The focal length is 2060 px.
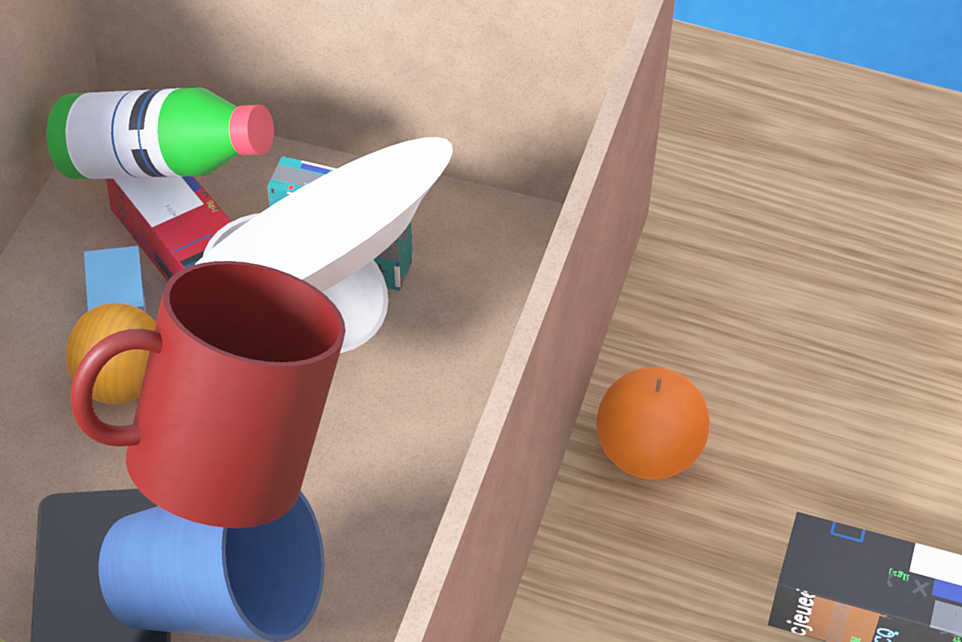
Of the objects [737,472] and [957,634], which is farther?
[737,472]

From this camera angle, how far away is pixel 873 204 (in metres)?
1.385

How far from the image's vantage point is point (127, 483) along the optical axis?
1.213 meters

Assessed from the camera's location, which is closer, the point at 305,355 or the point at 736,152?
the point at 305,355

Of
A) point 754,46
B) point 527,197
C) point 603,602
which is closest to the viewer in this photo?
point 603,602

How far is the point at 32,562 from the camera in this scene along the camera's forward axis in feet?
3.854

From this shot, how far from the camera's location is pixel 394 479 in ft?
4.003

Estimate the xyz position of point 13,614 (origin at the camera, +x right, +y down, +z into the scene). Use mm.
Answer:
(-261, 164, 1152)

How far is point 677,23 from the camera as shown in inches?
59.12

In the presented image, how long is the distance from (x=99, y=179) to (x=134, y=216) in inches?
2.91

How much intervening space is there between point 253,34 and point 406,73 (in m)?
0.105

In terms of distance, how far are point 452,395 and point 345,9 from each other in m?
0.255

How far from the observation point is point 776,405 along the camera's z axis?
1269 mm

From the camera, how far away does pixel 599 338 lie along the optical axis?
4.173 ft

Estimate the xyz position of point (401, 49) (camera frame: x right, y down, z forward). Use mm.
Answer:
(-51, -173, 1315)

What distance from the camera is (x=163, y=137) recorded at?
4.119 ft

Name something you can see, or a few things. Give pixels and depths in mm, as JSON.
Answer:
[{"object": "plate", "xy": [340, 215], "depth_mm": 1213}, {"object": "mug", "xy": [220, 404], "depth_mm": 952}]

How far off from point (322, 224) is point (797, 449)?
12.47 inches
